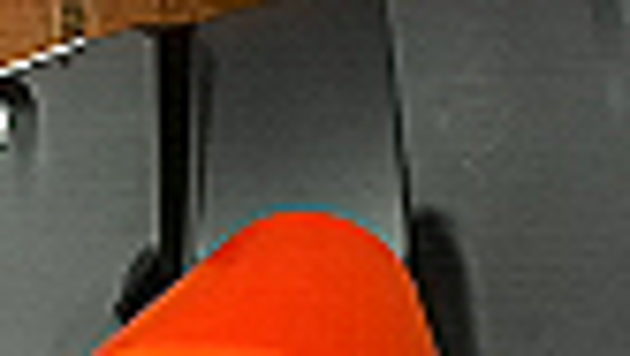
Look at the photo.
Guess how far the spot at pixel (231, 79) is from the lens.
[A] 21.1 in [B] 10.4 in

[A]

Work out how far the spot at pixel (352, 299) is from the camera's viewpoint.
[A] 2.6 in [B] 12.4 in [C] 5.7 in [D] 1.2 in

[C]

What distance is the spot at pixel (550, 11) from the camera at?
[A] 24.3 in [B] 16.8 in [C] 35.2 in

[B]

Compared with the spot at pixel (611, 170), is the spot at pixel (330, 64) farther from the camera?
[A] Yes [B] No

[A]

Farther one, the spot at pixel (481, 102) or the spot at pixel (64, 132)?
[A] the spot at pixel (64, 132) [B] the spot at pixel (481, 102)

[A]

